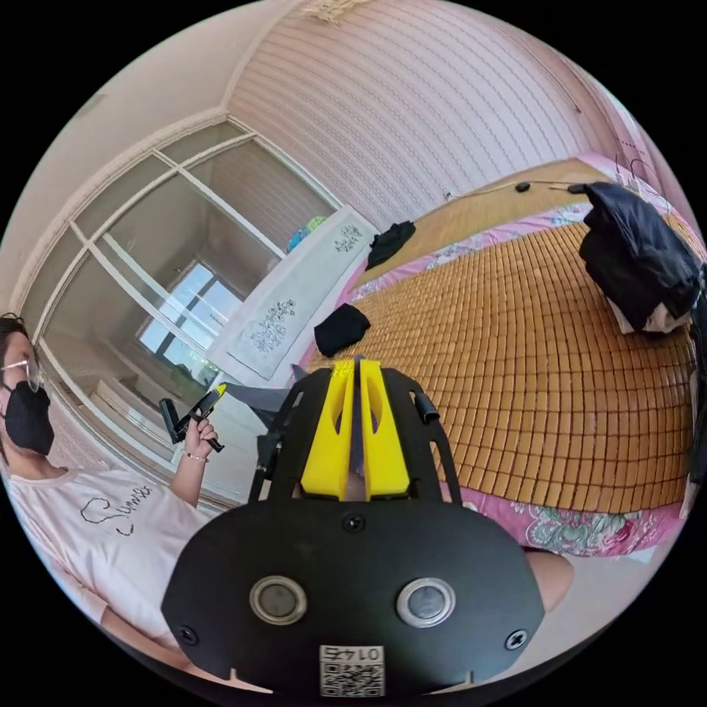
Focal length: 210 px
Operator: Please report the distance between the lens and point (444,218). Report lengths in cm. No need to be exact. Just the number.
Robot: 107
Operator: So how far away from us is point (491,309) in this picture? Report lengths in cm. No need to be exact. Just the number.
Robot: 47
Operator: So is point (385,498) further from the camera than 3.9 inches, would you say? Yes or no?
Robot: no
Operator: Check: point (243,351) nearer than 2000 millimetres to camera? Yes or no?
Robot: yes
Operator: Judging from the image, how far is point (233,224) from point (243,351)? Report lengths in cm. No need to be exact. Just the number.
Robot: 97
